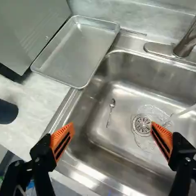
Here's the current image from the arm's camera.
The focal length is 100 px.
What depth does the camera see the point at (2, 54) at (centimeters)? I'd say 30.7 centimeters.
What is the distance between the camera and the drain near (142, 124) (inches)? 18.5 inches, roughly.
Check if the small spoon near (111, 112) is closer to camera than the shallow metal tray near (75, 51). no
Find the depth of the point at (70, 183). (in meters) 0.256 meters, roughly.
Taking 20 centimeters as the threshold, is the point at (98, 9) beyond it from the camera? yes
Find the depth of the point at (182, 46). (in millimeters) Roughly 288 millimeters from the viewpoint.
